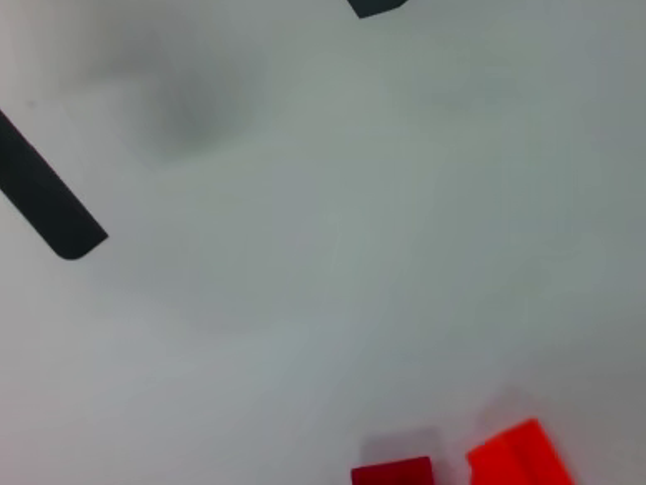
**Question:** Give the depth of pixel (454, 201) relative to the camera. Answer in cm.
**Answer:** 20.7 cm.

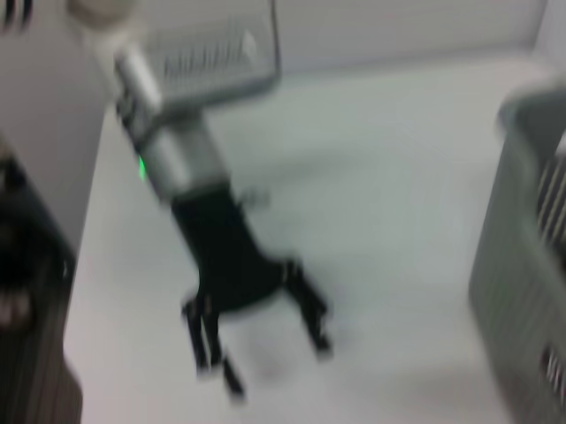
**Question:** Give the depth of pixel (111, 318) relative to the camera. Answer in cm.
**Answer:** 47.6 cm.

